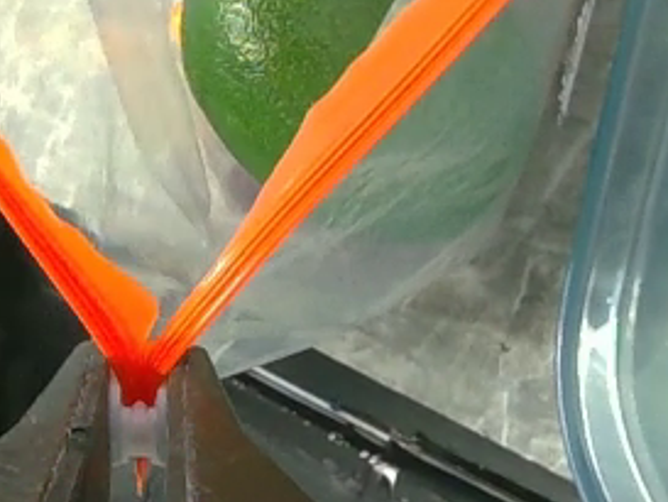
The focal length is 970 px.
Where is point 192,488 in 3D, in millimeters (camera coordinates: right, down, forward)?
(-13, 22, 89)

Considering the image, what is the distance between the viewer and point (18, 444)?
0.098 m

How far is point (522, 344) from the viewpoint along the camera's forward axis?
32.0 centimetres

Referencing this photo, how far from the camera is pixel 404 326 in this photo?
1.140 feet

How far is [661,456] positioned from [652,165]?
4.51 inches

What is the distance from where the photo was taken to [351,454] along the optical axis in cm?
36.8

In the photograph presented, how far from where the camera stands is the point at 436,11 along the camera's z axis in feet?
0.421

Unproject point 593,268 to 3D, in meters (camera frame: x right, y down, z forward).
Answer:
(0.055, 0.004, 0.220)

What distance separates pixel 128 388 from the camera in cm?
13.5

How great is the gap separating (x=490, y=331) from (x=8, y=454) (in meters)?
0.247

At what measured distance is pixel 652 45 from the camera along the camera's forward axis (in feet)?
0.691

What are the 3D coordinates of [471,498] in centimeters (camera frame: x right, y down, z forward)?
(4.5, 8.4, 33.8)

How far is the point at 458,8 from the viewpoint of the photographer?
5.05 inches

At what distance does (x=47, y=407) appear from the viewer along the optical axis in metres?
0.112
